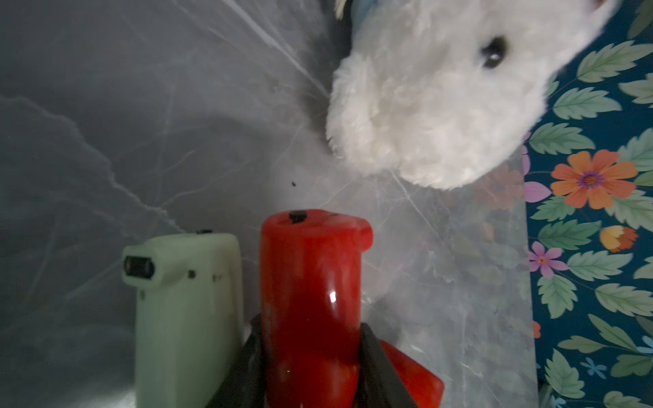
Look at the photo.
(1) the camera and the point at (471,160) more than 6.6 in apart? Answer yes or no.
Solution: No
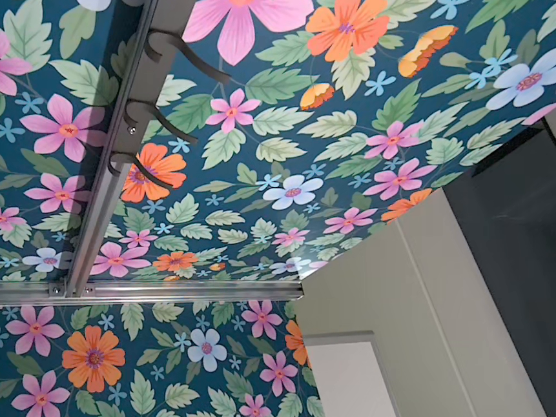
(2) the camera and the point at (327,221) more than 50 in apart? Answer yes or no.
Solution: No
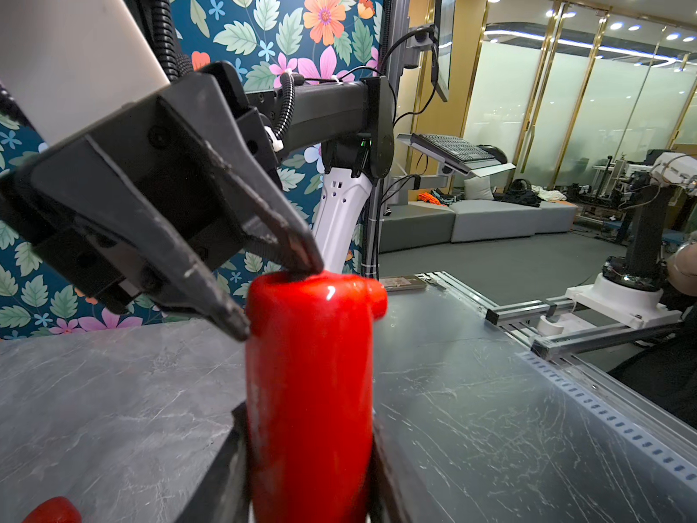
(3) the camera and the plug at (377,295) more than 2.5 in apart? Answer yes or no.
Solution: Yes
